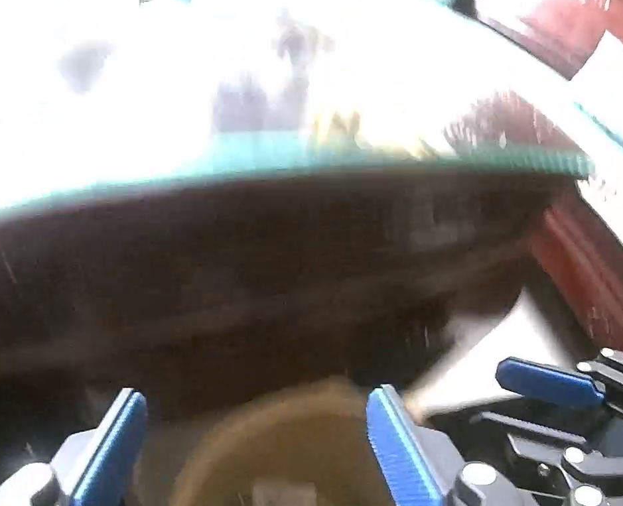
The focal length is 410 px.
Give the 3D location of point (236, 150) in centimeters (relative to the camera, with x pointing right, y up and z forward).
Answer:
(-2.9, 4.1, 15.7)

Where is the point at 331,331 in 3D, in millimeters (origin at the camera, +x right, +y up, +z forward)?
(17, -63, 326)

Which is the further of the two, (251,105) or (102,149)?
(251,105)

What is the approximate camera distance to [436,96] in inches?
10.63

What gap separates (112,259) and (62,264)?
25 millimetres

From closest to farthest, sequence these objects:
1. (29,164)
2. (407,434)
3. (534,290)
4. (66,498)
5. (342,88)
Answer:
(66,498)
(407,434)
(29,164)
(342,88)
(534,290)

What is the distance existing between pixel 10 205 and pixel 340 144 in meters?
0.138

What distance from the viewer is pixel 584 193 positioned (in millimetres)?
687

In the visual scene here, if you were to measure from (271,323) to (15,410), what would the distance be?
0.197 m

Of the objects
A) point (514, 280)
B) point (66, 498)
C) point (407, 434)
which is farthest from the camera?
point (514, 280)

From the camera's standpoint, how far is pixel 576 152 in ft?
1.036

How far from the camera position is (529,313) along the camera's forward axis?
0.786 meters

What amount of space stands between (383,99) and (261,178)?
11.3cm

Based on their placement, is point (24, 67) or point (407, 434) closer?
point (407, 434)

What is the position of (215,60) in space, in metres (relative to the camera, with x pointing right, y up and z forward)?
(-0.052, 0.113, 0.215)

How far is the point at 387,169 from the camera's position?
7.67 inches

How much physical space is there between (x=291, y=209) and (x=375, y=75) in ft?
0.424

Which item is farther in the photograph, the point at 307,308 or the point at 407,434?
the point at 307,308

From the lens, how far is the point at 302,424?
14.58 inches

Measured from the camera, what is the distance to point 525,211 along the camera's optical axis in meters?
0.353

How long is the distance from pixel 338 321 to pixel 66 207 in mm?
232

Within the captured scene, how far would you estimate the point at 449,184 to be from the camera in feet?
0.784

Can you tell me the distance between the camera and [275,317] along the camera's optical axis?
0.280m
